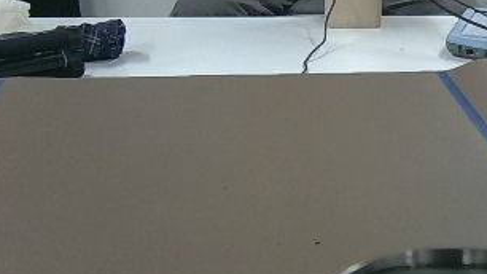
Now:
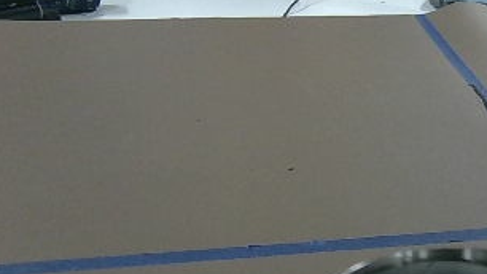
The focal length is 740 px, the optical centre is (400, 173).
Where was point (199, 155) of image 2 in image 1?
[226, 227]
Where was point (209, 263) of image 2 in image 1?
out of view
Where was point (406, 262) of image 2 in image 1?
moved
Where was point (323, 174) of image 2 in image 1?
[350, 249]
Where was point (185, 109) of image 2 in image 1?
[211, 175]
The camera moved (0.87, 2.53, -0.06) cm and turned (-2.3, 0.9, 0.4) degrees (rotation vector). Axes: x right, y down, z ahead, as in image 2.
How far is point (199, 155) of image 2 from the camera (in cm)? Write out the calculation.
Match in image 1: (226, 227)
Lens distortion: small
With the camera's turn undone = (226, 227) rotated by (2.3, -0.9, -0.4) degrees = (214, 199)
Disparity in y = 199 - 155 = 44 px
Pixels from centre = 199 - 173 = 26 px
Depth = (focal length × move down - pixels from centre × move ahead) / disparity = (740 × 2.53 - 26 × (-0.06)) / 44 = (1872.2 - (-1.56)) / 44 = 1873.76 / 44 = 42.6 cm
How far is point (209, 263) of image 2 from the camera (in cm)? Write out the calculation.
Match in image 1: out of view, so can't triangulate
Depth ≈ 33.7 cm
